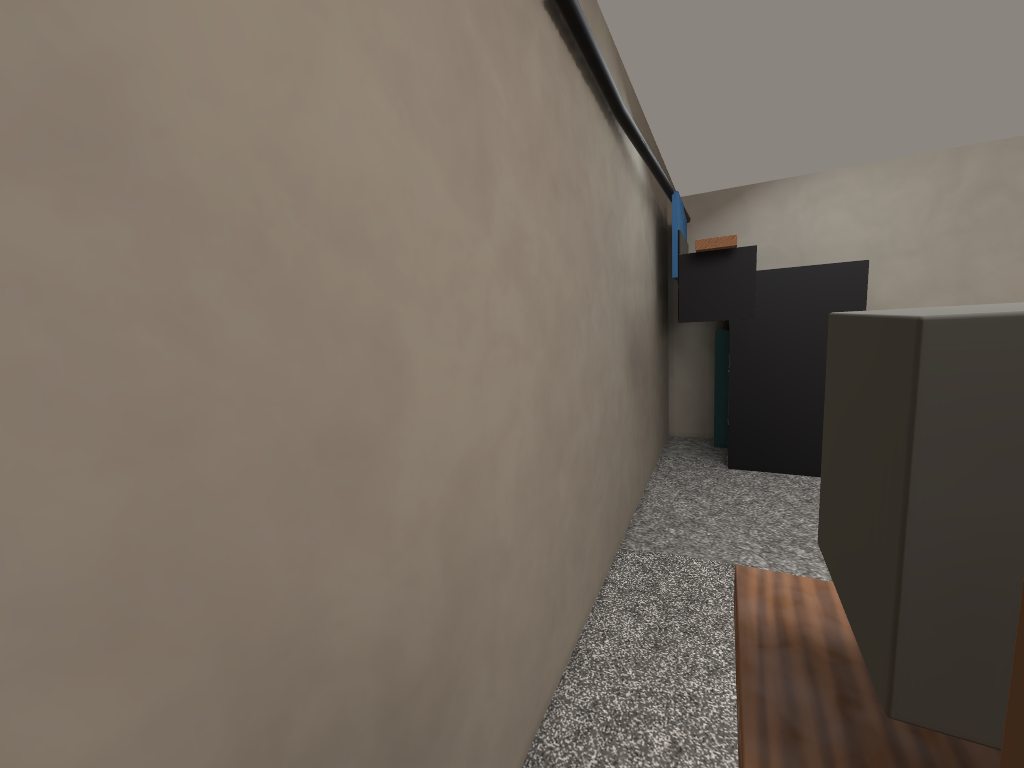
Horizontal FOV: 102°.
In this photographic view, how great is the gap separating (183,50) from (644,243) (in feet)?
10.359

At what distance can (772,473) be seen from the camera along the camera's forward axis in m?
3.535

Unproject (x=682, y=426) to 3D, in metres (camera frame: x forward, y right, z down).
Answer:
(4.723, 1.940, 0.484)

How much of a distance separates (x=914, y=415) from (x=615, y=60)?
2.855m

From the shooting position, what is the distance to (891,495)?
18.4cm

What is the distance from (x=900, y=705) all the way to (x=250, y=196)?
2.452 ft

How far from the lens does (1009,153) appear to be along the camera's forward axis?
3283 mm

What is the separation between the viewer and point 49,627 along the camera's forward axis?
391 millimetres

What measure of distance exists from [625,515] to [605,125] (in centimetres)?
228.1

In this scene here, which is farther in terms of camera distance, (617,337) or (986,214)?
(986,214)

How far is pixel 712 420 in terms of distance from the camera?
4.571 meters

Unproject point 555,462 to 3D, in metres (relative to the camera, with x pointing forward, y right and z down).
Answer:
(1.567, 0.164, 0.296)

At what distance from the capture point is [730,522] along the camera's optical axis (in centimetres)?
276.8

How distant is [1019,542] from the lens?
158 millimetres

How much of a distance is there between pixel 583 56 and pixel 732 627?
2.549m

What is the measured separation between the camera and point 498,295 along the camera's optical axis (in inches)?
45.58

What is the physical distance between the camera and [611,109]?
2.134 metres

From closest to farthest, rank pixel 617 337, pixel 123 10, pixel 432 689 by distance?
pixel 123 10 < pixel 432 689 < pixel 617 337

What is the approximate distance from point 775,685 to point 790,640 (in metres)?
0.052

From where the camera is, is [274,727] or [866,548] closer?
[866,548]

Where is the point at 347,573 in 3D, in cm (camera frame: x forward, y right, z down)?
(70.2, -27.8, 32.0)

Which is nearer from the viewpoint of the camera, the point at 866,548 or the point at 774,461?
the point at 866,548

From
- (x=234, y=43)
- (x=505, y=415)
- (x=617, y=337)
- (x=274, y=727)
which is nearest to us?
(x=234, y=43)
